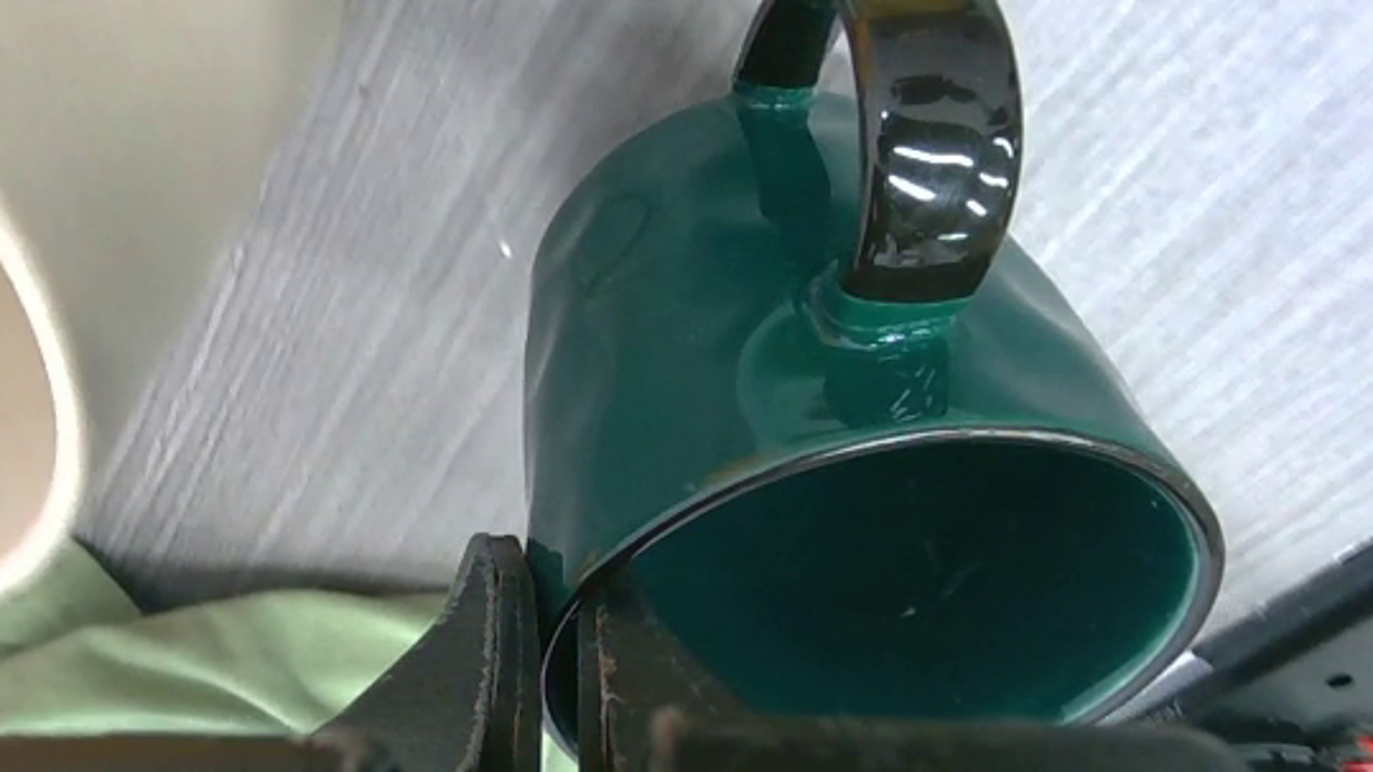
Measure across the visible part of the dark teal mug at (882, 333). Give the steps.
Actual span ≈ 7.3 cm
Edges: (529, 349), (1081, 325)
Span in pixels = √((1081 - 529)² + (349 - 325)²) = 553 px
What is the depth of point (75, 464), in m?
0.097
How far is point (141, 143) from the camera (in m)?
0.105
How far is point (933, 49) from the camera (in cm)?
9.3
